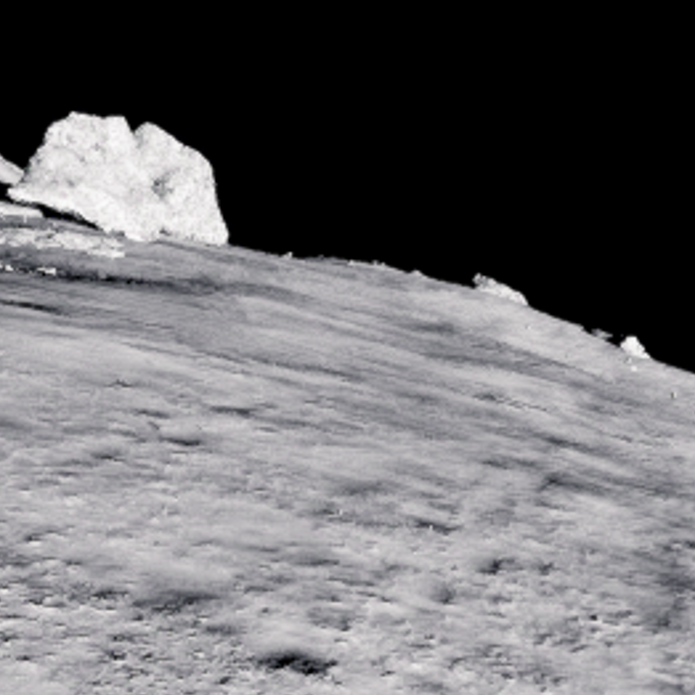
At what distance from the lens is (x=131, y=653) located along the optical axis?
5.97 m

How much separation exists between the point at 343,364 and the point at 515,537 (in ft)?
29.9

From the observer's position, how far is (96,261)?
3041 cm

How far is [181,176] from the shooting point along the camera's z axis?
55.4m

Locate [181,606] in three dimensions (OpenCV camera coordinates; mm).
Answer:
(-1378, 2170, 6824)

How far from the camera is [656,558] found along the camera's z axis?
11.8 metres

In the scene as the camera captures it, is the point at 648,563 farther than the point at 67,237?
No

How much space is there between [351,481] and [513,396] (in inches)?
478

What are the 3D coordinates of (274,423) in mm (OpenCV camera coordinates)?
(-1092, 1213, 12858)

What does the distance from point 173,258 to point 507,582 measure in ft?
101

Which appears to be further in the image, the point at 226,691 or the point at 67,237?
the point at 67,237

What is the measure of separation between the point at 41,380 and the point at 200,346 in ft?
16.0

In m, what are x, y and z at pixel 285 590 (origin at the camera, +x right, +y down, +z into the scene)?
(-0.57, 2.27, 7.60)

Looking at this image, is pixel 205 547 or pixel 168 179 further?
pixel 168 179

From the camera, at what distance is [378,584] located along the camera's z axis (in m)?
8.25

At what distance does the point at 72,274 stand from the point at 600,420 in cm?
1591

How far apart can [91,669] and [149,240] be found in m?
40.1

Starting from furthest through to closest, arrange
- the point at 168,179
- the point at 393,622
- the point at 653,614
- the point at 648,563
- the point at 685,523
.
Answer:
the point at 168,179 > the point at 685,523 > the point at 648,563 > the point at 653,614 > the point at 393,622

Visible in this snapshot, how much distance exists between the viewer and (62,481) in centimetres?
864

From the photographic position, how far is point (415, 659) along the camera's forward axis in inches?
276

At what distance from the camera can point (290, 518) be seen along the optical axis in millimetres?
9300

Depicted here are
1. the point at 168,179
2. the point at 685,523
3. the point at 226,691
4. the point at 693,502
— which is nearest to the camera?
the point at 226,691

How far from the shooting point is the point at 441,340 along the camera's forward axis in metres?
35.7
